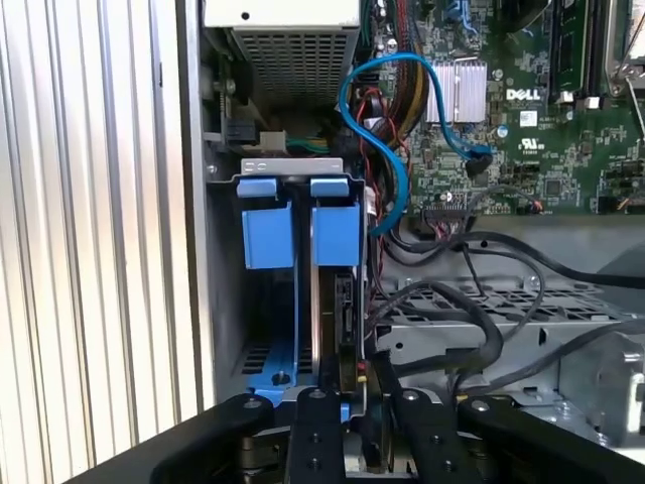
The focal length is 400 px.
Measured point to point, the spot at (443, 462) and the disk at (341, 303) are 4.5 inches apart.
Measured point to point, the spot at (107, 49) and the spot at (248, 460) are 13.1 inches apart.
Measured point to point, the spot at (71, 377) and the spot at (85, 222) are 5.3 inches apart.
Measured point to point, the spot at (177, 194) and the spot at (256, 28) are 7.7 inches apart.
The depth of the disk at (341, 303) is 7.4 inches.
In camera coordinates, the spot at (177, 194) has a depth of 12.8 inches.
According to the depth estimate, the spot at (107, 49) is 12.2 inches from the camera.
